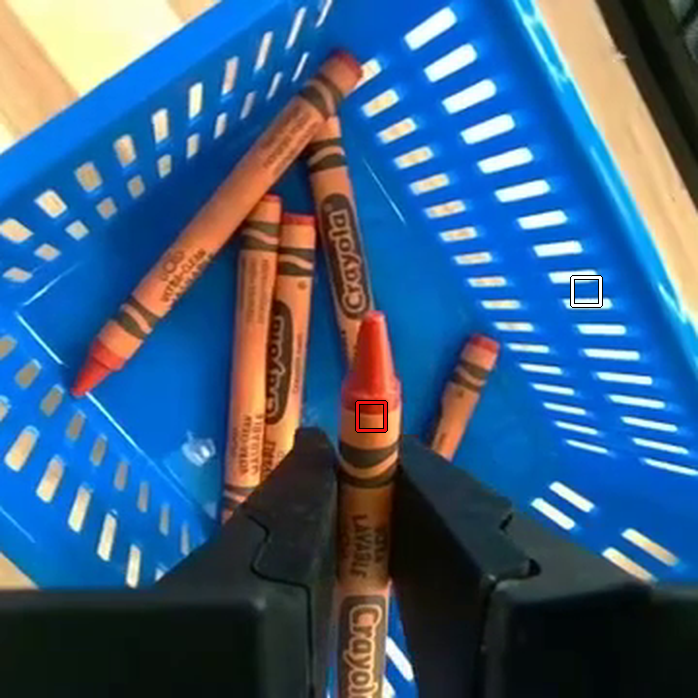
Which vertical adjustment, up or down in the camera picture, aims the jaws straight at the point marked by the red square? Up.
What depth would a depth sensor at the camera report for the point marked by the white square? About 13.0 centimetres.
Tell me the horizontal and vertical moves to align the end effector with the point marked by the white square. Right by 4.7 centimetres and up by 2.1 centimetres.
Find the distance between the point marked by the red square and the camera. About 8.5 centimetres.
